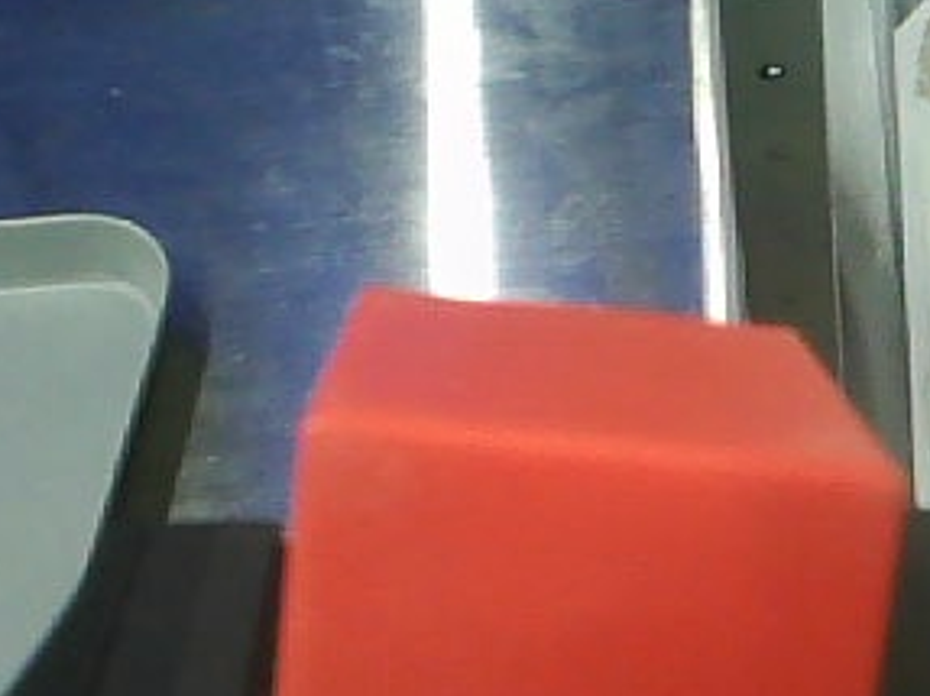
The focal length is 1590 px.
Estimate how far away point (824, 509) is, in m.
0.09
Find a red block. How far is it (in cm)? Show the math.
Pixel: (597, 535)
Edge pixels: (282, 626), (876, 679)
Apparent size = √((876 − 282)² + (679 − 626)²) = 596 px
True size ≈ 3.4 cm
Depth = focal length × true size / apparent size = 1590 × 3.4 / 596 = 9.1 cm
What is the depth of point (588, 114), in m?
0.44
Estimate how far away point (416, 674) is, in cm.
9.0
